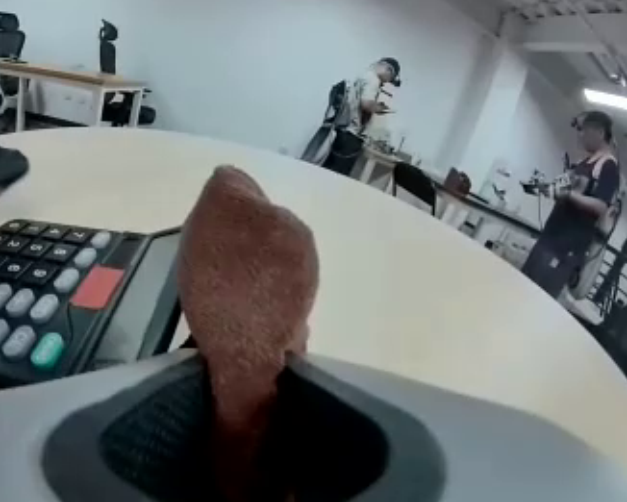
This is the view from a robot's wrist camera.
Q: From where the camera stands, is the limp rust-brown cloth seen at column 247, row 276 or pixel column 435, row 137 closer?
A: the limp rust-brown cloth seen at column 247, row 276
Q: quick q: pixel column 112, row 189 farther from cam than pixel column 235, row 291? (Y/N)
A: Y
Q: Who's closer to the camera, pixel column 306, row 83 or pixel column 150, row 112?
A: pixel column 150, row 112
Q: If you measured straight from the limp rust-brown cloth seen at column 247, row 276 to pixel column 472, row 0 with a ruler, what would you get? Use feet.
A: 14.4 feet
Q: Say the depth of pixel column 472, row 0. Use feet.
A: 8.7 feet
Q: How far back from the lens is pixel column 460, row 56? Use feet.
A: 10.0 feet
